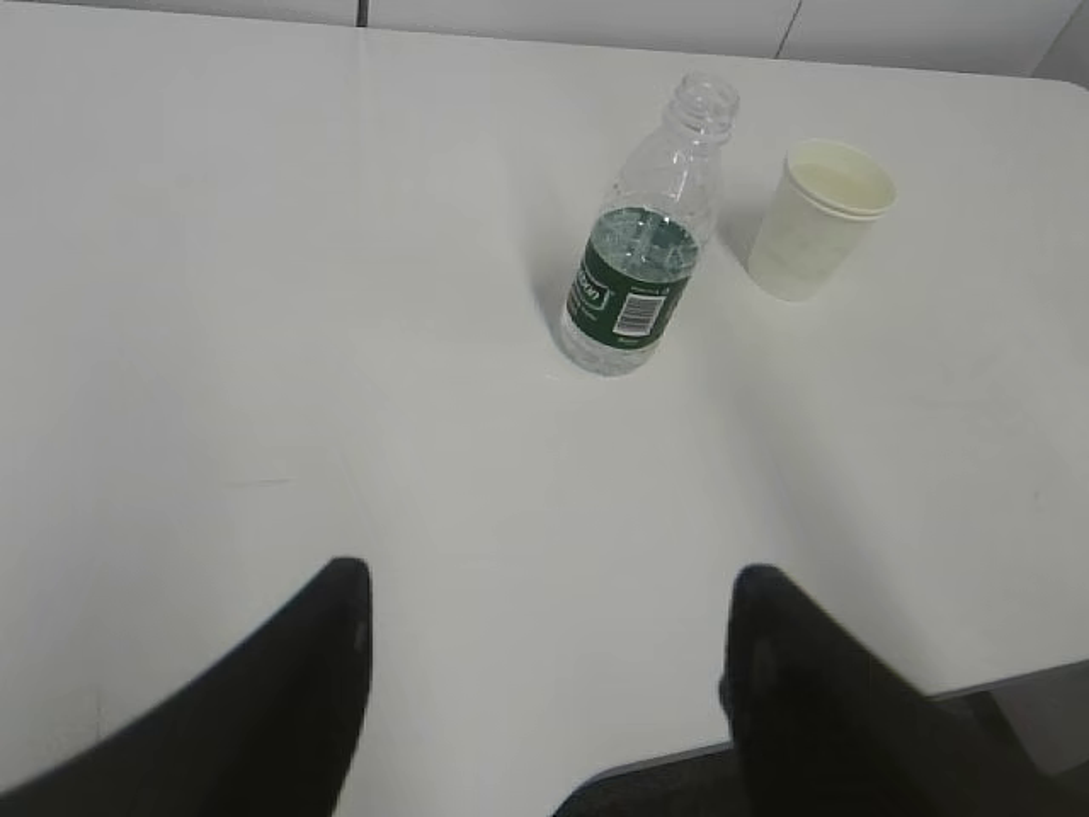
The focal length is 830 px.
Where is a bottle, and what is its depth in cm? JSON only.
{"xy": [645, 273], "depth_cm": 42.6}
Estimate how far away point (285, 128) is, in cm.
58.2
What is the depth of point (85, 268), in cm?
45.9
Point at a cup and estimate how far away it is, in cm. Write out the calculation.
Pixel: (815, 217)
Endpoints: (776, 189), (851, 252)
Apparent span = √((851 − 776)² + (252 − 189)²) = 98 px
True span ≈ 6.2 cm
Depth = focal length × true span / apparent span = 830 × 6.2 / 98 = 52.5 cm
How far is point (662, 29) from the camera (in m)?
0.756
